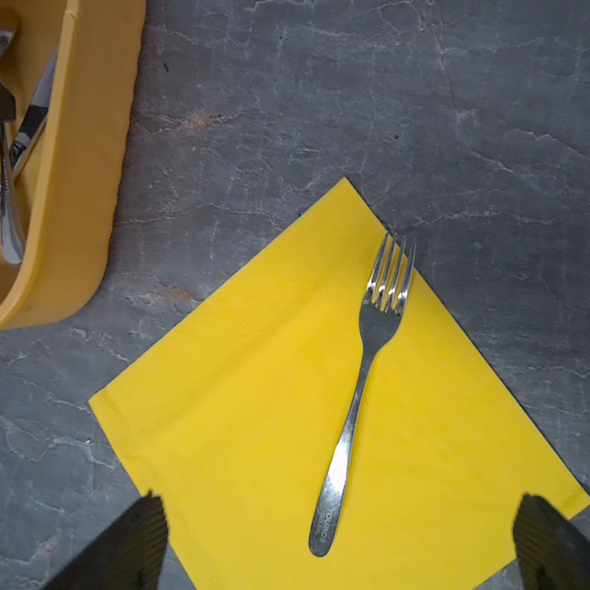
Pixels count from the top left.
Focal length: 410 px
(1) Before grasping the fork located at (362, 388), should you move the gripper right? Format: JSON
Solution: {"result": true}
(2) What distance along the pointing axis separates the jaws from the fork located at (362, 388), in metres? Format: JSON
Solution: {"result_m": 0.113}
